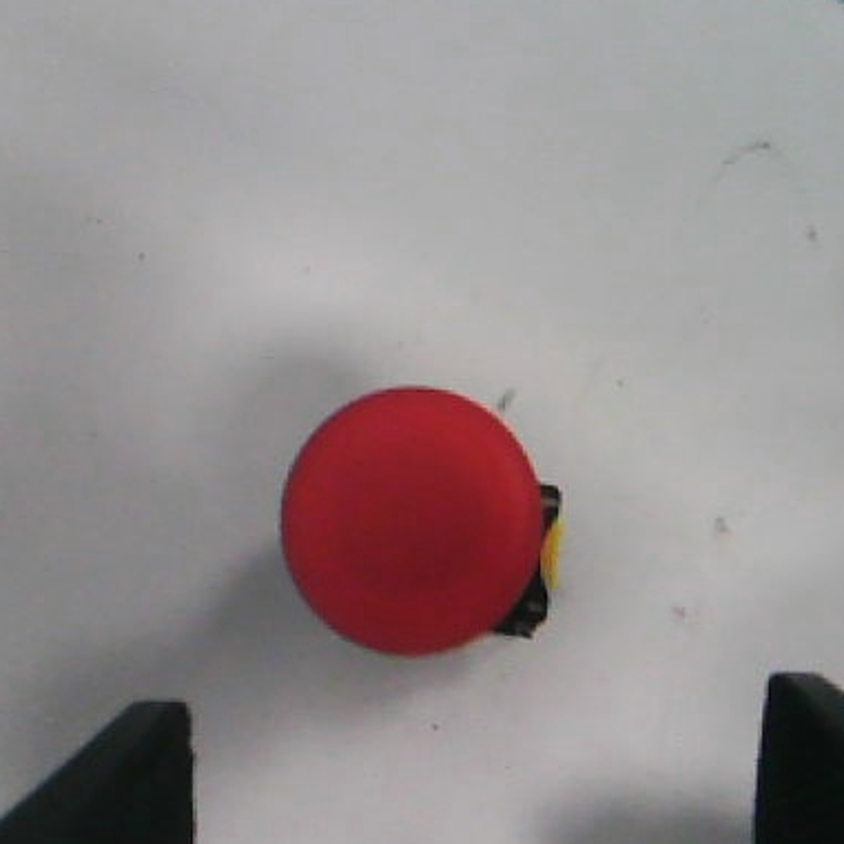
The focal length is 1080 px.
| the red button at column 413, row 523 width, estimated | 3.8 cm |
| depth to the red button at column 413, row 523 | 15.6 cm |
